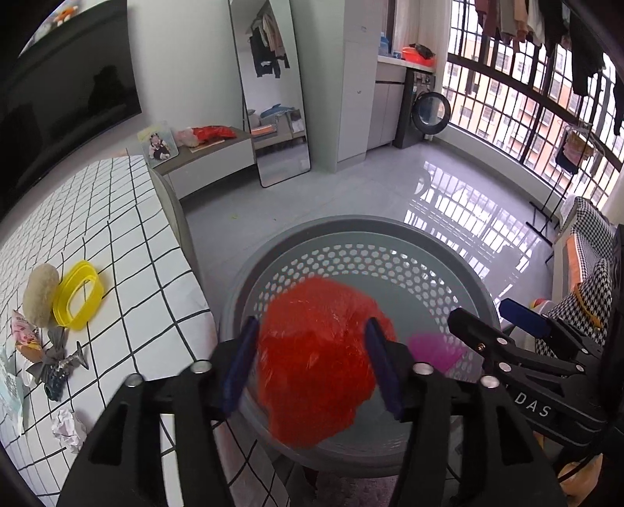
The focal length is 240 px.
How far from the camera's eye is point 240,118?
132.8 cm

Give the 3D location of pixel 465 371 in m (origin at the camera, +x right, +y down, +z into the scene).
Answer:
(0.157, 0.114, 0.191)

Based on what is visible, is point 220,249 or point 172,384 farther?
point 220,249

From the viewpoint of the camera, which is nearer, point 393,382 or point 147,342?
point 393,382

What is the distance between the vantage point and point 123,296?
0.536 feet

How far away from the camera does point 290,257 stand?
0.27 meters

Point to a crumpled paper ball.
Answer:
(68,429)

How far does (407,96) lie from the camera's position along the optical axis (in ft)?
5.33

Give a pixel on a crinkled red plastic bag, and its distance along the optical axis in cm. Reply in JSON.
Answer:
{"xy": [312, 363], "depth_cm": 11.0}

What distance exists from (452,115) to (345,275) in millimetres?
2928

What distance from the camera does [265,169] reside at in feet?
4.83

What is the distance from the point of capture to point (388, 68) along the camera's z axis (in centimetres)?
133.1

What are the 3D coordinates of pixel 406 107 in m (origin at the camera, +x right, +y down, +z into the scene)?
(0.840, -1.384, 1.705)

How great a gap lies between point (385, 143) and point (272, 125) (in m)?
1.15

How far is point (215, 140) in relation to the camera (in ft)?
3.92

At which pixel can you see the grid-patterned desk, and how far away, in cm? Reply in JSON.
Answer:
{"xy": [129, 234], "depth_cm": 21.5}

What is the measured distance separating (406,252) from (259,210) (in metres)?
1.21

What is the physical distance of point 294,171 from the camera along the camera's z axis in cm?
161.7

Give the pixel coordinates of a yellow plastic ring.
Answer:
(78, 295)

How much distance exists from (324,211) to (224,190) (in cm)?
71.1

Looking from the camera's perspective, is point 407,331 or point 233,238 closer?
point 407,331
